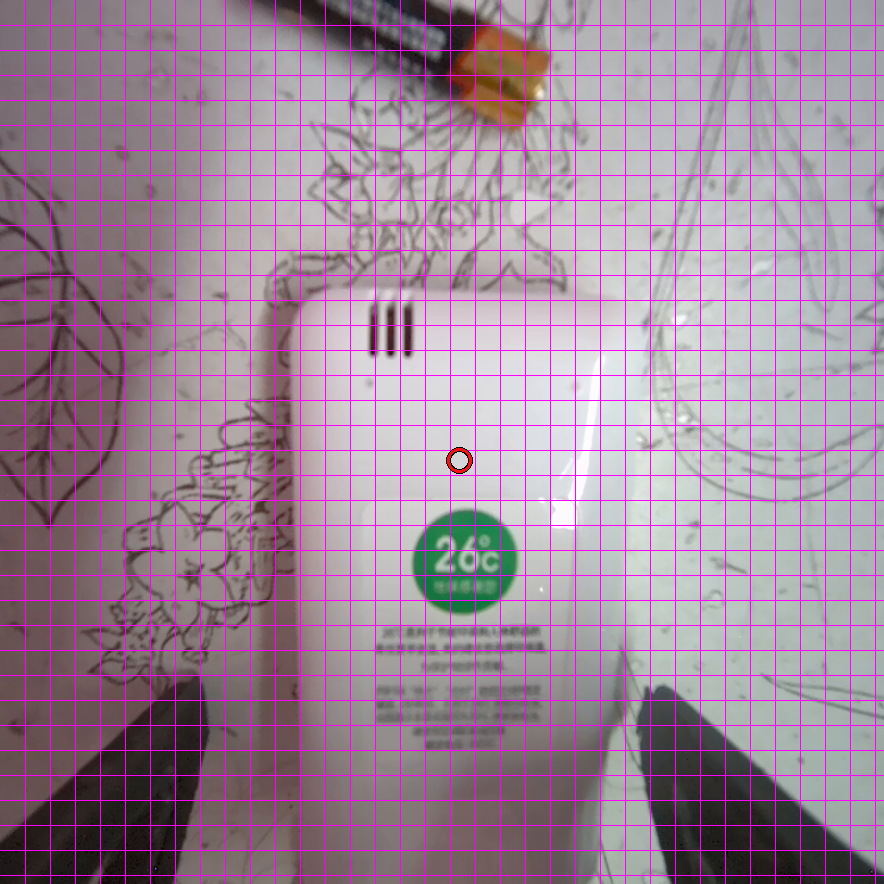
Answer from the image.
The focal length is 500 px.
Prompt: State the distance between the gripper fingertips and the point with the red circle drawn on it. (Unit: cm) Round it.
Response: approximately 5cm

